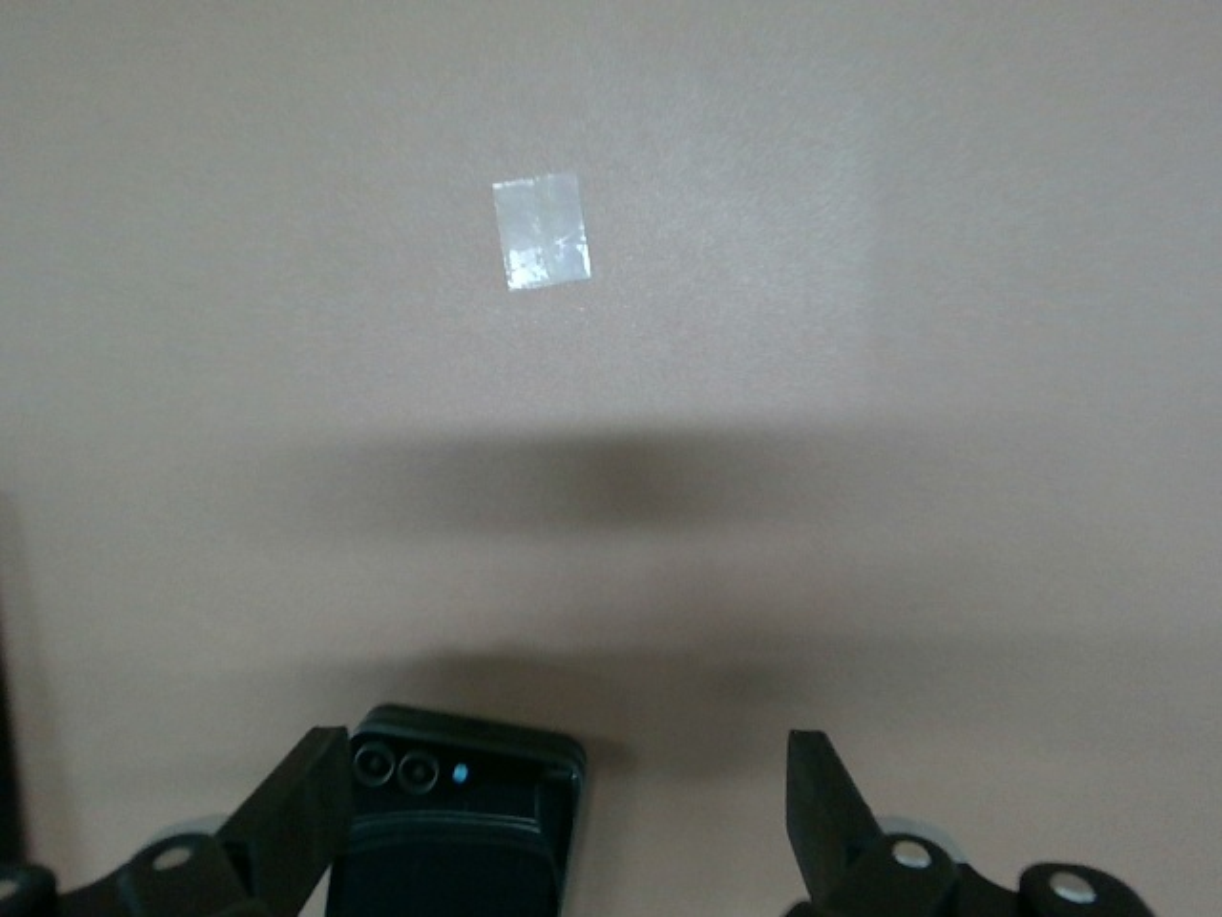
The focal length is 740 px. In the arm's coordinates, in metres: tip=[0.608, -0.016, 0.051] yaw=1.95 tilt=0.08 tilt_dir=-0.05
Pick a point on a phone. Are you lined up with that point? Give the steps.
Phone: pixel (459, 822)
Spot straight below the gripper: (590, 635)
Offset right in the picture ≈ -0.039 m
Offset up in the picture ≈ -0.048 m
Picture right, in the arm's axes = (cos(yaw), sin(yaw)) = (cos(1.95), sin(1.95)) = (-0.370, 0.929)
Picture up, in the arm's axes = (-sin(yaw), cos(yaw)) = (-0.929, -0.370)
Move = offset right × picture right + offset up × picture up = -0.039 × (-0.370, 0.929) + (-0.048) × (-0.929, -0.370) = (0.059, -0.018) m
Goal = tip + move = (0.608, -0.016) + (0.059, -0.018) = (0.667, -0.034) m
Length of the move = √(0.059² + (-0.018)²) = 0.062 m
Lined up (within 0.02 m)? 0.062 ≥ 0.02, so no
